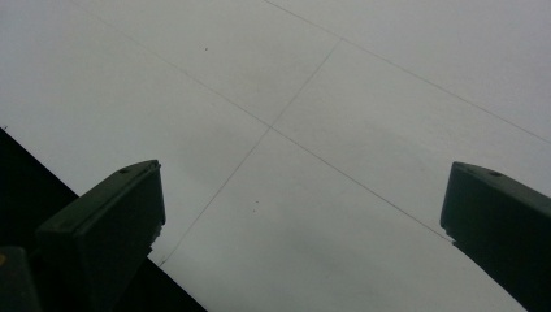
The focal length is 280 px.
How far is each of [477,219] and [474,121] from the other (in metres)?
0.14

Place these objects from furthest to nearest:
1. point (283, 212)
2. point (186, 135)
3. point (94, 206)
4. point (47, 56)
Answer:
point (47, 56), point (186, 135), point (283, 212), point (94, 206)

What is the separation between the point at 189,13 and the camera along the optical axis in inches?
9.12

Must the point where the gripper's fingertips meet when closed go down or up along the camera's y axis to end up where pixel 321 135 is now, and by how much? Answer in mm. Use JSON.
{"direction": "up", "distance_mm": 20}

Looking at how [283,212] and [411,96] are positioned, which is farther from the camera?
[411,96]

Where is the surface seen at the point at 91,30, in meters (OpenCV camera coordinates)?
(-0.150, -0.102, 0.229)

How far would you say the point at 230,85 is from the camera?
20.5 cm

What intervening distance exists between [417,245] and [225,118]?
144mm

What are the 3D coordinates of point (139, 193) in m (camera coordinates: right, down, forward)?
(-0.037, 0.010, 0.076)

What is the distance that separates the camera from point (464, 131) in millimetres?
186

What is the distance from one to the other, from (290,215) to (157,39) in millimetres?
172

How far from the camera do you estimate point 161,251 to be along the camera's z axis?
166mm

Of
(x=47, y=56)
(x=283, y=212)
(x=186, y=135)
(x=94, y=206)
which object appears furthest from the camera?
(x=47, y=56)

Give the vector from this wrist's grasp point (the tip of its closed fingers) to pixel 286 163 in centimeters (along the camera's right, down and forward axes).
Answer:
(-0.1, -0.2, 7.0)

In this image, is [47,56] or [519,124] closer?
[519,124]

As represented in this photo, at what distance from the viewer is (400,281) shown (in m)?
0.16

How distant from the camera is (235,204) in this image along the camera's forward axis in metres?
0.17

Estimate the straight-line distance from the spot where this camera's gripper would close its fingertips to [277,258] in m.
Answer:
0.07

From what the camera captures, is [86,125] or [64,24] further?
[64,24]

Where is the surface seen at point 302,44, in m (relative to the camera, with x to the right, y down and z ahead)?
(0.021, -0.085, 0.216)

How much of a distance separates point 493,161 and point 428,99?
0.06 metres

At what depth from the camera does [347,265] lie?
160 mm

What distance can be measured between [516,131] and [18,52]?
1.215ft

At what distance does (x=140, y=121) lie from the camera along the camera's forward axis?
0.648 ft

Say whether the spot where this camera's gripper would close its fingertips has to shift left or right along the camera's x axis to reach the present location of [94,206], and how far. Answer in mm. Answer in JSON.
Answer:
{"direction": "left", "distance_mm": 49}

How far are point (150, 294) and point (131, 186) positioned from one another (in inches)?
4.52

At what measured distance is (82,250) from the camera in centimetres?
5.5
